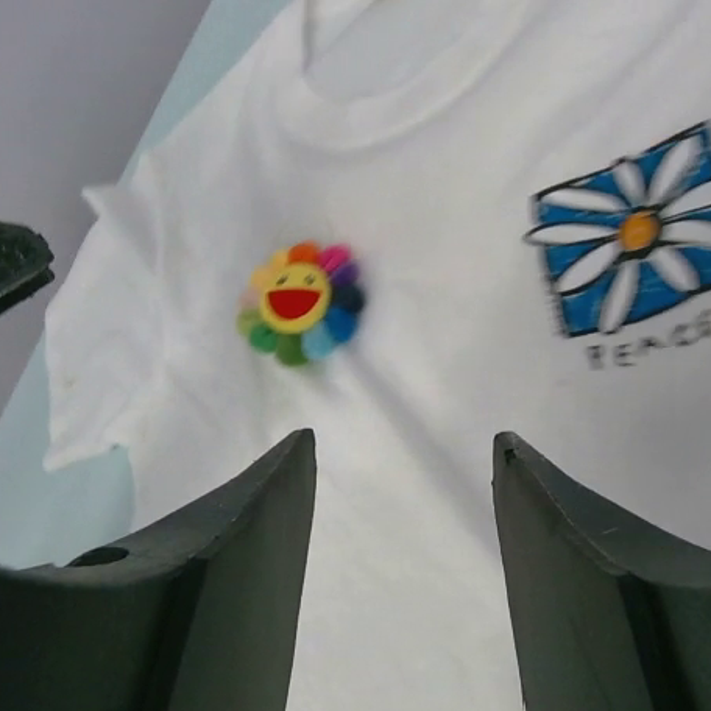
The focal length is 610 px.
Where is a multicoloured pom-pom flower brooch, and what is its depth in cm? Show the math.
Location: (301, 304)
Edge pixels: (244, 333), (357, 276)
Size in the image = sqrt((357 - 244)^2 + (333 - 276)^2) = 127 px
Physical size: about 6.7 cm
Distance from the camera = focal length * physical size / size in the image = 610 * 6.7 / 127 = 32.2 cm
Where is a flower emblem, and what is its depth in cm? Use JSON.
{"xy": [641, 234], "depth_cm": 24.1}
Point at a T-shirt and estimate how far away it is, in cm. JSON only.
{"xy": [613, 219], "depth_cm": 24.8}
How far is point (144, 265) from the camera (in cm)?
43.0
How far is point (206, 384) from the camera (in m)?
0.369
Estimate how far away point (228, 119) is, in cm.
41.3
